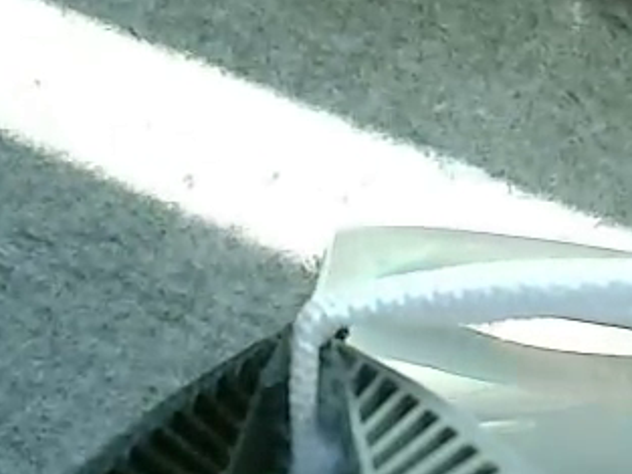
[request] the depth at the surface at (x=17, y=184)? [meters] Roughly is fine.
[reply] 0.28m
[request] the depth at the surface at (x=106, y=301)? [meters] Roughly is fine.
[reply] 0.28m
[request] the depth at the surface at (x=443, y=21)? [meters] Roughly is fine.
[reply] 0.35m
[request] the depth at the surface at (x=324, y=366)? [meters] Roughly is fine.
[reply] 0.13m
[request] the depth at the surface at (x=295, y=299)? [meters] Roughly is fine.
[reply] 0.29m
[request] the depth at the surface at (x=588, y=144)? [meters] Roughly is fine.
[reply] 0.35m
